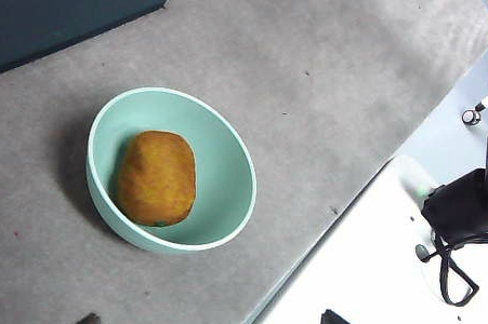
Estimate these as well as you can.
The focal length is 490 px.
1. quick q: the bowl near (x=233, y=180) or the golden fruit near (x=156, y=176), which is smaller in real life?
the golden fruit
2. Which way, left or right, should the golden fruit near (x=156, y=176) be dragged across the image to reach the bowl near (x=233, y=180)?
right
